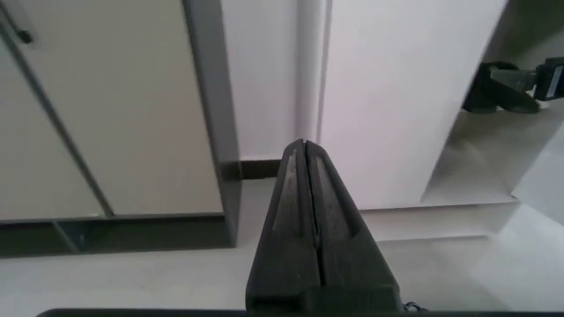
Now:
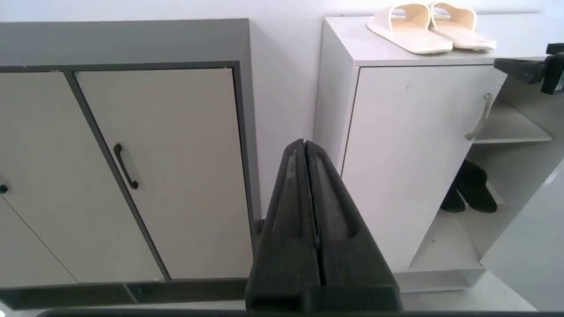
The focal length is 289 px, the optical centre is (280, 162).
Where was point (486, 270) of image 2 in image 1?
[520, 204]
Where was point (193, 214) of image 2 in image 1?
[125, 102]
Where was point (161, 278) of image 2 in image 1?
[101, 213]
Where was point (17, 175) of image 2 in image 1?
out of view
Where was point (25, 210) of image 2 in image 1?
out of view
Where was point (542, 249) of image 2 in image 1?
out of view
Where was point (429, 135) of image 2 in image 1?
out of view
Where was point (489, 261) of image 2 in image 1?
[524, 190]
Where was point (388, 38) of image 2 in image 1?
out of view
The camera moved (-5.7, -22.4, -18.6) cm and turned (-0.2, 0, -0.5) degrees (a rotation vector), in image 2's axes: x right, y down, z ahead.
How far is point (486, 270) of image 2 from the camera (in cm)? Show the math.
In image 1: (520, 204)
Lens distortion: small
With the camera's turn undone = (520, 204) rotated by (0.2, 0, 0.5) degrees = (520, 205)
Parallax in y = 205 - 270 = -65 px
Pixels from centre = 205 - 162 = 43 px
Depth = (focal length × move down - pixels from centre × move ahead) / parallax = (289 × (-22.4) - 43 × (-18.6)) / (-65) = (-6473.6 - (-799.8)) / (-65) = -5673.8 / (-65) = 87.3 cm
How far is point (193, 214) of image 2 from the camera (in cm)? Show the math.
In image 1: (125, 102)
Lens distortion: small
With the camera's turn undone = (125, 102) rotated by (0.2, 0, 0.5) degrees = (125, 100)
Parallax in y = 100 - 214 = -114 px
Pixels from centre = 100 - 162 = -62 px
Depth = (focal length × move down - pixels from centre × move ahead) / parallax = (289 × (-22.4) - (-62) × (-18.6)) / (-114) = (-6473.6 - 1153.2) / (-114) = -7626.8 / (-114) = 66.9 cm
